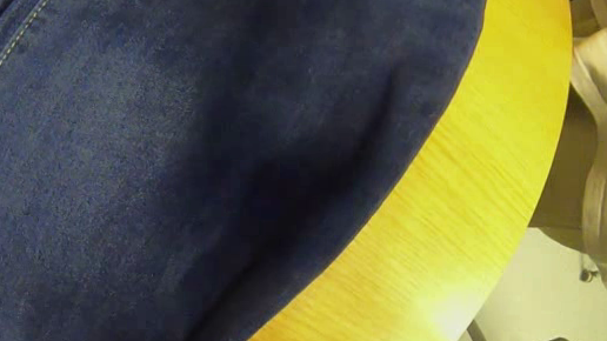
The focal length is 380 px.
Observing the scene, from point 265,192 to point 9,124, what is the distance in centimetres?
10.0

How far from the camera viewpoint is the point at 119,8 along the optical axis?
124 mm

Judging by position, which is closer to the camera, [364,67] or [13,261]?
[13,261]

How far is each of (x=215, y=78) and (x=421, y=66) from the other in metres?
0.085

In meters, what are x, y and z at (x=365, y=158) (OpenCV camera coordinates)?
(0.023, -0.005, 0.138)

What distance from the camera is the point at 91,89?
117mm

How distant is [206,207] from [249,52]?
0.220 feet

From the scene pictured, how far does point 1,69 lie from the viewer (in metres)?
0.107

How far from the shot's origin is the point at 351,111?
0.461 feet

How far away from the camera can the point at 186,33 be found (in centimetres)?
12.9

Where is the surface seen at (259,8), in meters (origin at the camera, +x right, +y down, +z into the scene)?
(-0.013, -0.073, 0.138)

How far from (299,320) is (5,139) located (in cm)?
13.4

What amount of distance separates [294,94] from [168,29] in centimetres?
5.5

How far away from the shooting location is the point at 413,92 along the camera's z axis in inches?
5.72

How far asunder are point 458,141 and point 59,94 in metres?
0.157

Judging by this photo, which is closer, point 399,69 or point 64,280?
point 64,280

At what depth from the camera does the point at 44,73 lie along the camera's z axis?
11.3 cm

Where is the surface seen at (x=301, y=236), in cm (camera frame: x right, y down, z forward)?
(0.0, 2.6, 12.8)

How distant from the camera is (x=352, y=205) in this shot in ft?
0.438

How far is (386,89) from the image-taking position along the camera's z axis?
14.5 centimetres
